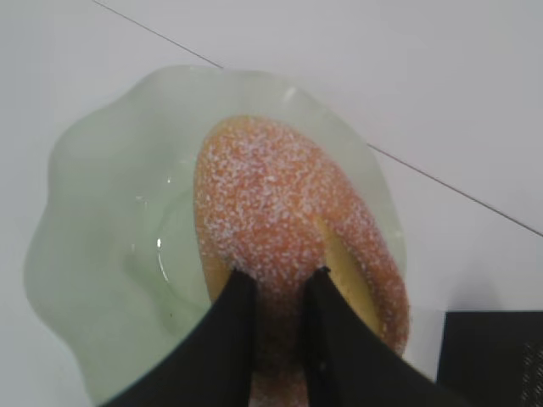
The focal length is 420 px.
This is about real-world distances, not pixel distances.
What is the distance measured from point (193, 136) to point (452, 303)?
245 millimetres

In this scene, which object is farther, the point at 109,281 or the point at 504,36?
the point at 504,36

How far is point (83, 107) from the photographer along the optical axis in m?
0.293

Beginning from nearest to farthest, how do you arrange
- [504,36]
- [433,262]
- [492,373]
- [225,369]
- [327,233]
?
[225,369]
[327,233]
[492,373]
[433,262]
[504,36]

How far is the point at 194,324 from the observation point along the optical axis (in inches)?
10.72

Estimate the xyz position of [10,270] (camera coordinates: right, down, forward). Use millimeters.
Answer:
(-155, 48, 251)

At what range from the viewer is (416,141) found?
0.380 meters

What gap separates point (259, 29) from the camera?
1.181 feet

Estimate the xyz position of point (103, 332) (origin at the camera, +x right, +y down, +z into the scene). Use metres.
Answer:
(-0.102, 0.087, 0.256)

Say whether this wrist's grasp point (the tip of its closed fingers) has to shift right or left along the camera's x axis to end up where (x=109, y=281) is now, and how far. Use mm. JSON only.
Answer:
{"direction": "left", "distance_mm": 105}

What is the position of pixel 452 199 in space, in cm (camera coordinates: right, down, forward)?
(16.1, 0.9, 37.3)

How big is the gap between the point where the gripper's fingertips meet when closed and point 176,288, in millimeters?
171

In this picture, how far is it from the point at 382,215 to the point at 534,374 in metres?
0.124

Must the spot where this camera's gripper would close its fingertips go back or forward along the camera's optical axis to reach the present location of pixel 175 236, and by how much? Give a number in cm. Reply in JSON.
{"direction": "forward", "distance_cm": 16.4}

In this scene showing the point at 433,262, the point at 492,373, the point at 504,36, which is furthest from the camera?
the point at 504,36

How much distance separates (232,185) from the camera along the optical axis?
0.368 feet

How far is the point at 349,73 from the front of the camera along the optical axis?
37.8 centimetres

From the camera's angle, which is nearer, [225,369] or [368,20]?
[225,369]

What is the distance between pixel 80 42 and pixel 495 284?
0.385 metres

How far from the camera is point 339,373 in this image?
0.070 meters

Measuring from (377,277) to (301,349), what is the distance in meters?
0.028

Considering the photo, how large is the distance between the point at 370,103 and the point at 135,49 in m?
0.202

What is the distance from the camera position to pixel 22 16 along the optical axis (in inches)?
11.75

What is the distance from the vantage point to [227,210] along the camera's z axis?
0.111 meters

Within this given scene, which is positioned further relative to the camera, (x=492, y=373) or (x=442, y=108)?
(x=442, y=108)

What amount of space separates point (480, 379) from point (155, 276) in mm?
219

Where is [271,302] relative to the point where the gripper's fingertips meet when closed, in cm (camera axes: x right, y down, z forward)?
(-0.2, -0.3, -1.5)
